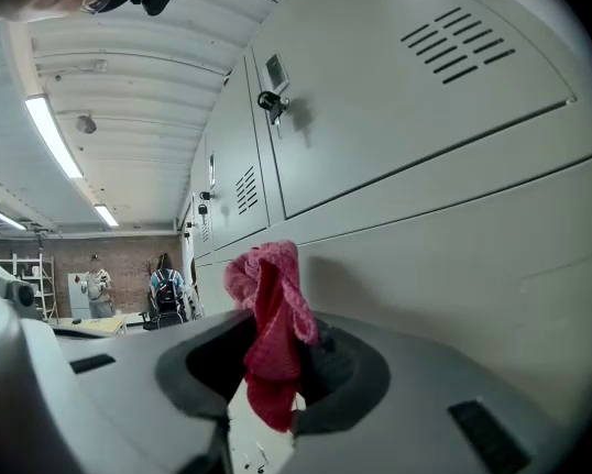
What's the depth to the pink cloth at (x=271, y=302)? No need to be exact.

4 in

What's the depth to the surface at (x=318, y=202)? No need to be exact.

6 in

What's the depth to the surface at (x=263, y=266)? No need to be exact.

4 in

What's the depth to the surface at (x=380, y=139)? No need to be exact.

4 in

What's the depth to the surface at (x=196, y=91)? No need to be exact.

39 in

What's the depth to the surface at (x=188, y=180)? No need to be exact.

90 in

